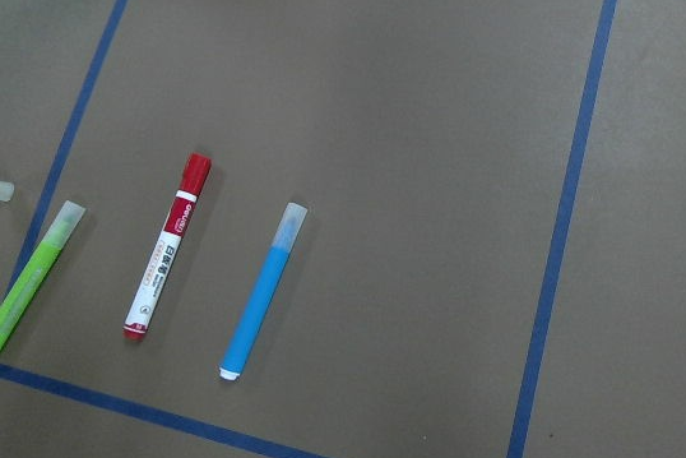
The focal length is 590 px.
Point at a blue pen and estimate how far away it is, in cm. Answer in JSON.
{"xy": [256, 309], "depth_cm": 42.3}
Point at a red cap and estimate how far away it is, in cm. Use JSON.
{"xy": [197, 169], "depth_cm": 45.2}
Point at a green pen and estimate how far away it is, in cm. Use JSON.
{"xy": [58, 234], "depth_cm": 45.2}
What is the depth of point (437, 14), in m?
0.475
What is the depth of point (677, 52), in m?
0.448
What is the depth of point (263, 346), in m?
0.426
